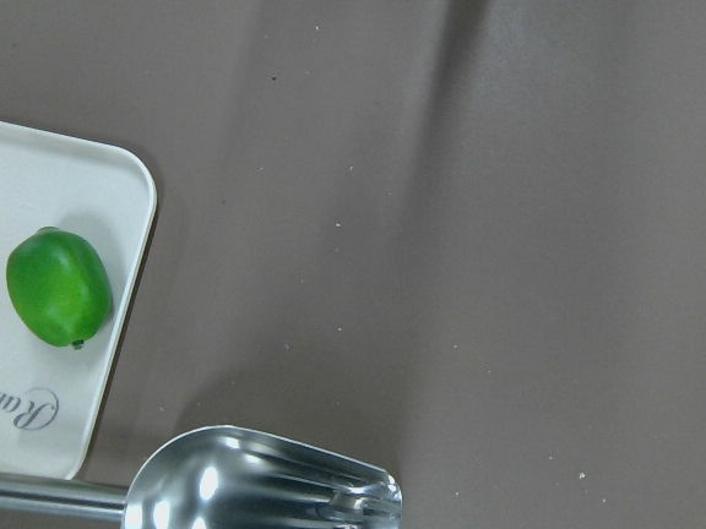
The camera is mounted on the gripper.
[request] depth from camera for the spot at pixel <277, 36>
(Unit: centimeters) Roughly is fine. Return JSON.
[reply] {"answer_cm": 37}
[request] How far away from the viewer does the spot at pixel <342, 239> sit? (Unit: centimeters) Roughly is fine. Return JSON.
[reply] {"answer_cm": 35}
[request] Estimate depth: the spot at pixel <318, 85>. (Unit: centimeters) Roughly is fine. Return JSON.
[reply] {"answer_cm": 36}
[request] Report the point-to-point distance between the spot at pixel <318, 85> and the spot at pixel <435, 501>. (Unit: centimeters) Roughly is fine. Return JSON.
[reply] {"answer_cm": 26}
